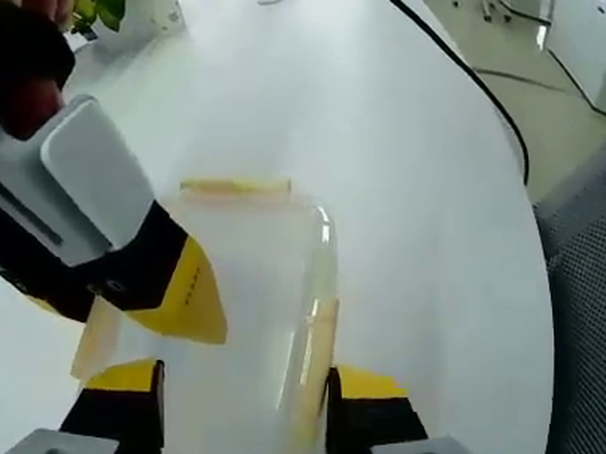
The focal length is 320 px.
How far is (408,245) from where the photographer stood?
213 millimetres

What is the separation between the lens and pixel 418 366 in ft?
0.56

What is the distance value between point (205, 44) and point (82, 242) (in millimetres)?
473

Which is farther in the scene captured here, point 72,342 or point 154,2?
point 154,2

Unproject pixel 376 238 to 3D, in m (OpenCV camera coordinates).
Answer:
(0.052, 0.008, 0.219)

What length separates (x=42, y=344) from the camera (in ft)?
0.62

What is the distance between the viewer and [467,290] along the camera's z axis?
0.19 m

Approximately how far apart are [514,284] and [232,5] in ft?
2.10

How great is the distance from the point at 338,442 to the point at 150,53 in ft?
1.89

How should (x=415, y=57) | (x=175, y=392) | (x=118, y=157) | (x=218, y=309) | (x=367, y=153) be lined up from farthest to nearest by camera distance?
(x=415, y=57)
(x=367, y=153)
(x=175, y=392)
(x=218, y=309)
(x=118, y=157)

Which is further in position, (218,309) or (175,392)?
(175,392)

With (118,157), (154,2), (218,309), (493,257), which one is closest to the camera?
(118,157)

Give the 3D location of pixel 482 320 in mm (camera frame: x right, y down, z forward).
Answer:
(122, 61, 180)

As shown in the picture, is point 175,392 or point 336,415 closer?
point 336,415

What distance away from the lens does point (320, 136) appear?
0.900 ft

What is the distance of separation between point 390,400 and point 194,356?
141 mm

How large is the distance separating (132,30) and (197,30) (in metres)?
0.13

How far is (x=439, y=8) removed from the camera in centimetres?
229.3

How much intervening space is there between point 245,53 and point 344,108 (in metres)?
0.18

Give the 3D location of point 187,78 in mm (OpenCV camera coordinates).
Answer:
(-145, -195, 361)

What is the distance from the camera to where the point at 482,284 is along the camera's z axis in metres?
0.19

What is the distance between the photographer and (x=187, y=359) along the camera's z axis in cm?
18.1

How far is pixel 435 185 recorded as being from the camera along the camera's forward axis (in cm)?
23.7
